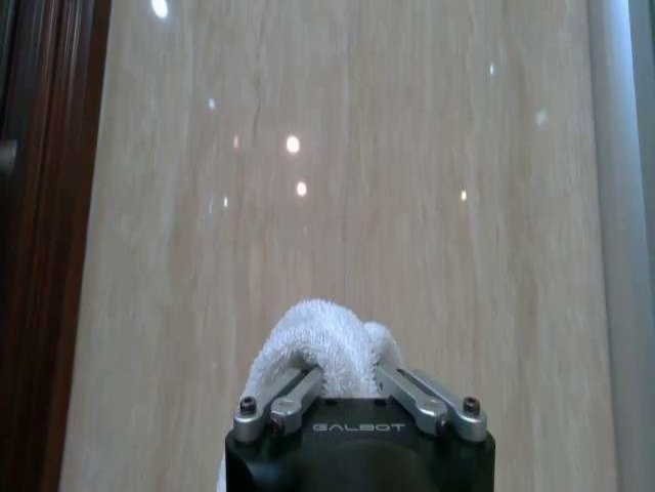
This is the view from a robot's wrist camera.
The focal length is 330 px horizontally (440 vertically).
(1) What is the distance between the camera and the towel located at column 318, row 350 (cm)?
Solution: ~18.2 centimetres
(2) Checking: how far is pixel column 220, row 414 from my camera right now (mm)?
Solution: ~298 millimetres
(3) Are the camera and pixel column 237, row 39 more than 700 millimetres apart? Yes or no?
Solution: no
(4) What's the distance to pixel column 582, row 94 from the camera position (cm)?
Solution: ~35.0 centimetres
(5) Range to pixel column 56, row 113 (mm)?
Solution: ~277 millimetres
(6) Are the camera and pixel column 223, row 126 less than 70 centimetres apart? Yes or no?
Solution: yes
